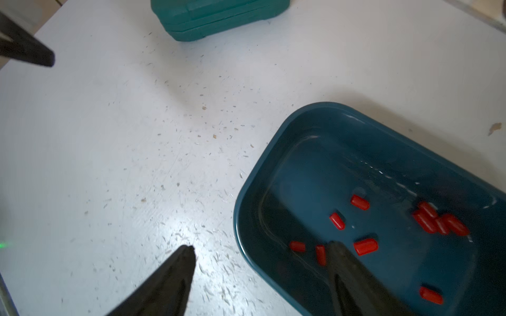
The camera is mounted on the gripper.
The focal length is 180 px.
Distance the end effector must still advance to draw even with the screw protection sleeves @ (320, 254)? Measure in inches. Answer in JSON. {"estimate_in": 2.9}
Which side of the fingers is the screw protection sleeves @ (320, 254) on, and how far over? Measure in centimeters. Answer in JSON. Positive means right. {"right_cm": 7.4}
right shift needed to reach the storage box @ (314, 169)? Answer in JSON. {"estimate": true}
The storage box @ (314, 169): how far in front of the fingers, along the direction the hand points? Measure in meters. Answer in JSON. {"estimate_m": 0.133}
